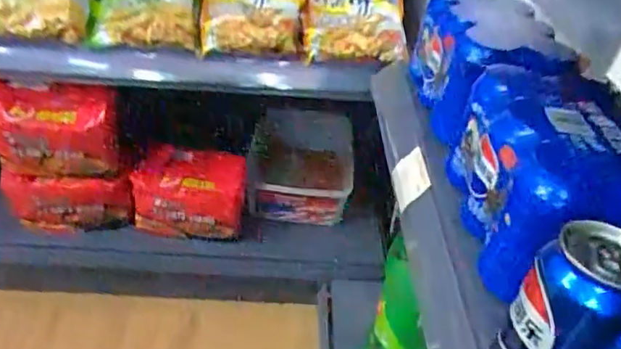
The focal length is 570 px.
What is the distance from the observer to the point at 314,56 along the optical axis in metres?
0.87

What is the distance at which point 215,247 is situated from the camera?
43.36 inches

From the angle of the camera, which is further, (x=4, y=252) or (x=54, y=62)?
(x=4, y=252)

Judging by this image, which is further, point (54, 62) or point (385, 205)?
point (385, 205)

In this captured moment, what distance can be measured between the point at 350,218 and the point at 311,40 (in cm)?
35.7

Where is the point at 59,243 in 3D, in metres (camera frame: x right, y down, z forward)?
(-0.477, 0.131, 1.104)

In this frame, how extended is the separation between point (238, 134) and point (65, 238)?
1.338 ft

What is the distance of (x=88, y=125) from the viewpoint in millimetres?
935

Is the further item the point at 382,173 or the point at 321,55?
the point at 382,173

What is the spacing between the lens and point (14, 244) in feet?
3.58

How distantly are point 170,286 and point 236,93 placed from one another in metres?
0.46

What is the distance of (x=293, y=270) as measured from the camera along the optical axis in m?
1.13

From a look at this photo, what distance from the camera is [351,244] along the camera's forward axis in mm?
1081

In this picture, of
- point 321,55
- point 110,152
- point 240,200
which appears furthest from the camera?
point 240,200

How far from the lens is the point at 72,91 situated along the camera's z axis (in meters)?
0.92

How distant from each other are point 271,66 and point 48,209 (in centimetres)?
50.5

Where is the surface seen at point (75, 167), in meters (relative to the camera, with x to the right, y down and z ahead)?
(-0.392, -0.012, 0.968)

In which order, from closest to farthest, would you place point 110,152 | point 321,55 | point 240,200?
point 321,55, point 110,152, point 240,200

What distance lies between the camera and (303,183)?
40.61 inches

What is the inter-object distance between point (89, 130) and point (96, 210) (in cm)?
18.7

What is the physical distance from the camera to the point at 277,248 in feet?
3.69

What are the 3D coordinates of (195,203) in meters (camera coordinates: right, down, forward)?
(-0.208, 0.052, 1.038)

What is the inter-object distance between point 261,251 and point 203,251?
110 millimetres
